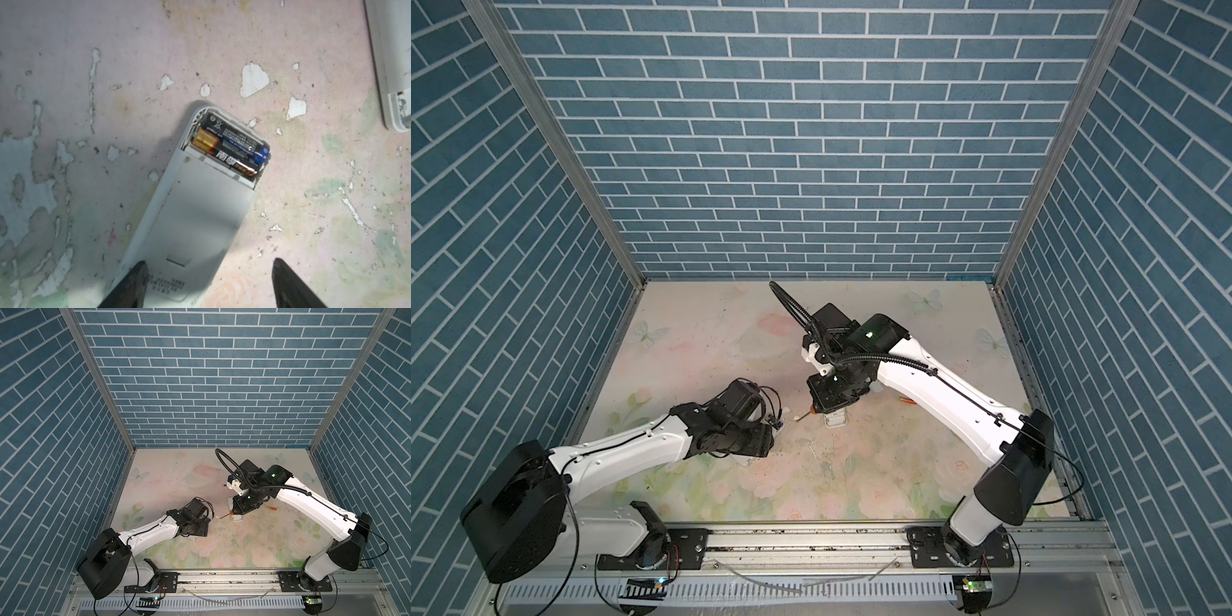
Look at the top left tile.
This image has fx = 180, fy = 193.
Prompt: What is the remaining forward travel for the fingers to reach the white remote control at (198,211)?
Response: 1.6 cm

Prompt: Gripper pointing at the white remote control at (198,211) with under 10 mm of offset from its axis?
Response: nope

